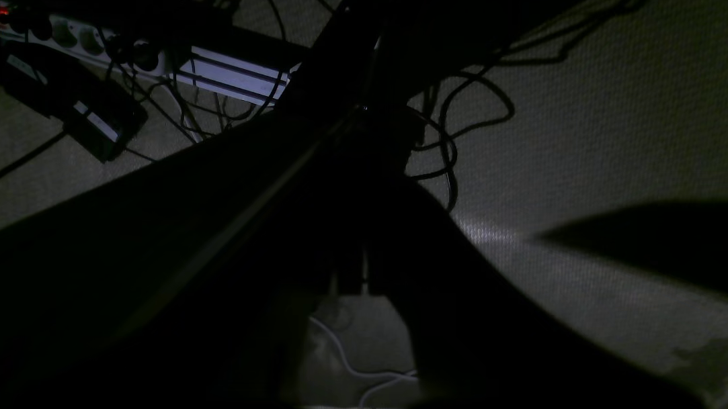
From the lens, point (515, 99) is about 55.2 centimetres away.
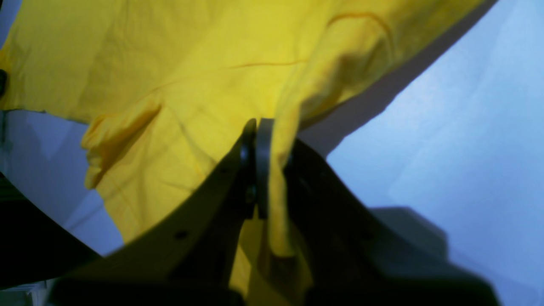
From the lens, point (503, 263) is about 9.7 centimetres away.
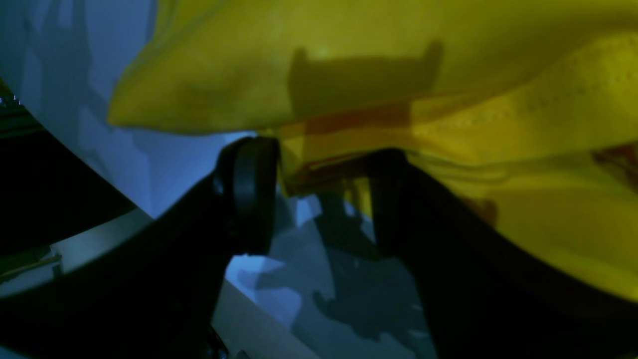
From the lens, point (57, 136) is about 29.5 centimetres away.
